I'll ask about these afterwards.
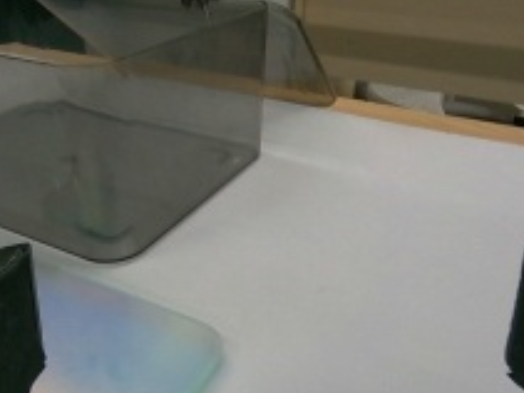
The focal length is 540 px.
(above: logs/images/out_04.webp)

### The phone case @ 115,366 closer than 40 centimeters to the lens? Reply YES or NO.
YES

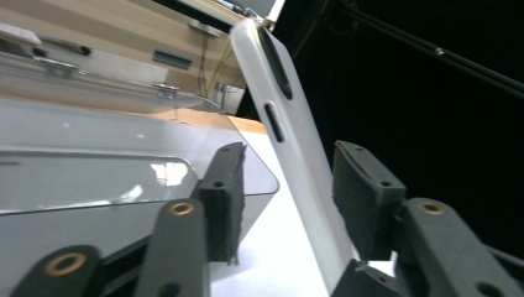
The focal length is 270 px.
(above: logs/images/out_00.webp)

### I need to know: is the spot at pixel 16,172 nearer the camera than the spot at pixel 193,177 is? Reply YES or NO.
YES

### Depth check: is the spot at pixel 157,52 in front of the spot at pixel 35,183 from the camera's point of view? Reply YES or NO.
NO

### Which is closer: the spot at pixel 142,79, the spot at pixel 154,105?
the spot at pixel 154,105

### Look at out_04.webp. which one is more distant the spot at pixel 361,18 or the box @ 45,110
the spot at pixel 361,18

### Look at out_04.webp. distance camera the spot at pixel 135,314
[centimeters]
22.9 centimeters

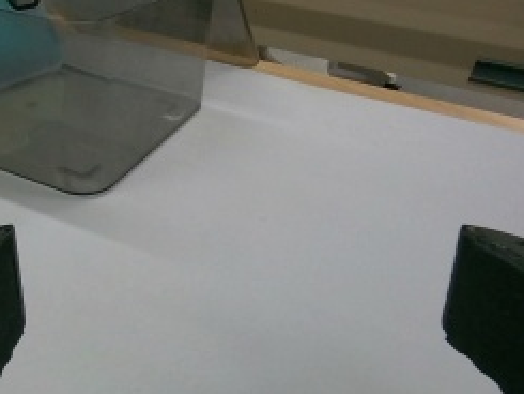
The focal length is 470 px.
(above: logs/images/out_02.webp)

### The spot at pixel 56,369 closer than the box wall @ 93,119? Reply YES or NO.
YES

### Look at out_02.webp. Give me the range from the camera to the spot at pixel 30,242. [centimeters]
21.9 centimeters

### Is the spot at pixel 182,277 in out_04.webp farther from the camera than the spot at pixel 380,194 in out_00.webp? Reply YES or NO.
YES

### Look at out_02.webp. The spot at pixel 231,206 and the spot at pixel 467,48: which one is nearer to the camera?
the spot at pixel 231,206

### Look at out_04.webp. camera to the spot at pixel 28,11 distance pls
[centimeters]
42.4 centimeters

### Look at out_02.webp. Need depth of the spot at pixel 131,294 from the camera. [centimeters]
20.4 centimeters

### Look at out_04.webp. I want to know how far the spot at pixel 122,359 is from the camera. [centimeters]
20.5 centimeters

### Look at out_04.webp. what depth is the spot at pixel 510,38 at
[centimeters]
130.4 centimeters

